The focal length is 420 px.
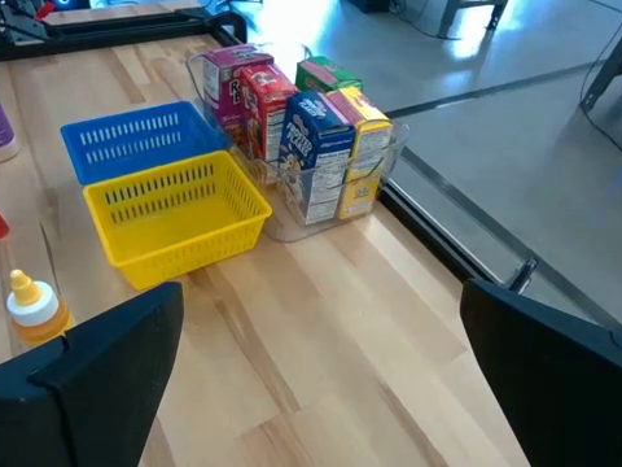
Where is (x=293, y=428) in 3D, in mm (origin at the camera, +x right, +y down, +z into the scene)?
(-14, 150, 324)

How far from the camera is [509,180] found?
2072 millimetres

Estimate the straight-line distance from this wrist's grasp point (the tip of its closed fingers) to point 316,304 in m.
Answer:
0.30

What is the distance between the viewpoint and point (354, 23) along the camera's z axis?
3.32 metres

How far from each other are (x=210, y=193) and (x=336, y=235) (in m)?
0.15

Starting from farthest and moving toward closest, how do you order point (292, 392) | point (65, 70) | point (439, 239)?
point (65, 70)
point (439, 239)
point (292, 392)

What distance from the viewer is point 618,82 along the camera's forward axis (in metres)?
2.97

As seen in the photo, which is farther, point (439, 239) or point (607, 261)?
point (607, 261)

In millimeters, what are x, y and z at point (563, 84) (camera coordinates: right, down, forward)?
(1701, -1003, 2902)

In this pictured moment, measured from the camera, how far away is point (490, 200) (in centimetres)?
194.8

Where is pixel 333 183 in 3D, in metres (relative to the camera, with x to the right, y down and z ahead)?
(0.023, -0.051, 0.437)

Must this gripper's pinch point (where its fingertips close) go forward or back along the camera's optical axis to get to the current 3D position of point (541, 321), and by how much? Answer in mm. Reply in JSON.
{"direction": "back", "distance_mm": 28}

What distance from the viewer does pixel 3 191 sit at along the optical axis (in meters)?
0.46

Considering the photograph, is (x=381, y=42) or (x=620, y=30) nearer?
(x=381, y=42)

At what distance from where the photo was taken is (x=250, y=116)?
464mm

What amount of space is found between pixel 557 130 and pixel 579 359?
282.4 centimetres

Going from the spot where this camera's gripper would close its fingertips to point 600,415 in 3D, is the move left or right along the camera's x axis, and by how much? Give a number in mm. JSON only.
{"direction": "right", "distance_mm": 41}

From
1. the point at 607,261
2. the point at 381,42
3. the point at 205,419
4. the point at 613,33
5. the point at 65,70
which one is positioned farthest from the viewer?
the point at 613,33

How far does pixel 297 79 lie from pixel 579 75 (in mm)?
3324

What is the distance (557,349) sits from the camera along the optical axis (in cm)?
7.7

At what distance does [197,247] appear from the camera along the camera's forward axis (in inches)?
14.93

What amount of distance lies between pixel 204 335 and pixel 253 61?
0.977 ft

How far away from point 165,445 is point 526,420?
0.948 ft

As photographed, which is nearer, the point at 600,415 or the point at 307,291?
the point at 600,415

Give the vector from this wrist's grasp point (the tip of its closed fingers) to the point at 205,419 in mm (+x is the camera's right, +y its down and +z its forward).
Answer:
(-87, 125, 210)

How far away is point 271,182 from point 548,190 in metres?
1.97

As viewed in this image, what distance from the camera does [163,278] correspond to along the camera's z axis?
1.276ft
